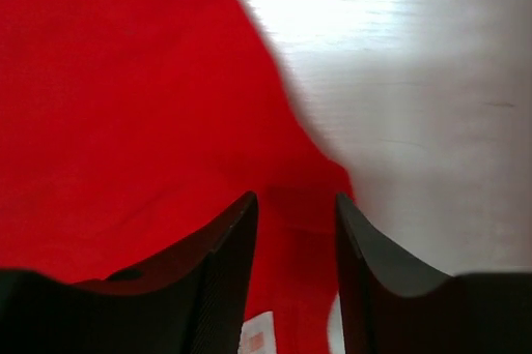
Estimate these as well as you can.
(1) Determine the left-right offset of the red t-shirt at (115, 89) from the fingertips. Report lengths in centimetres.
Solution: left: 7.6
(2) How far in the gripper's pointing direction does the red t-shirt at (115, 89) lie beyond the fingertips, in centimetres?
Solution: 4.7
